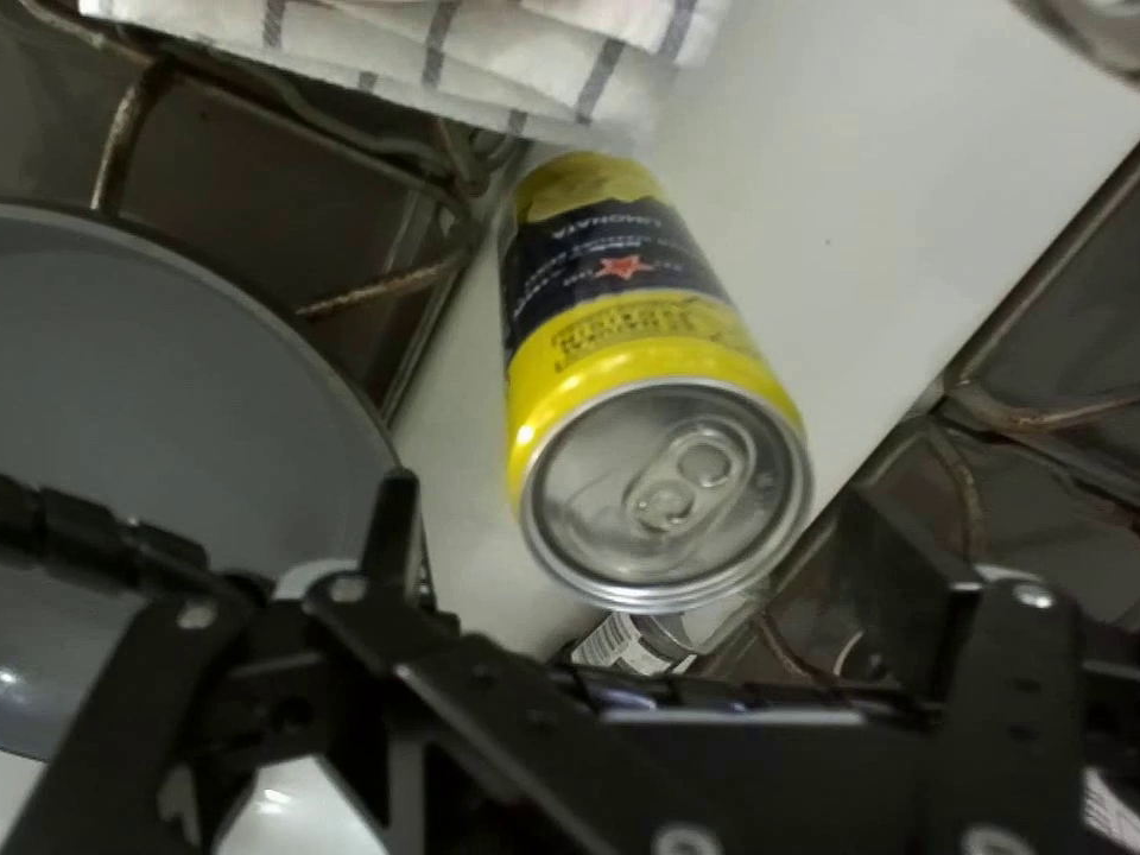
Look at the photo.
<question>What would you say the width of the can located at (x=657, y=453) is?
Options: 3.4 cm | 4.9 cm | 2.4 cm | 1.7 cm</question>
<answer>4.9 cm</answer>
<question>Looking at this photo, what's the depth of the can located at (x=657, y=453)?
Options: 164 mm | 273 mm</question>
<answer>164 mm</answer>
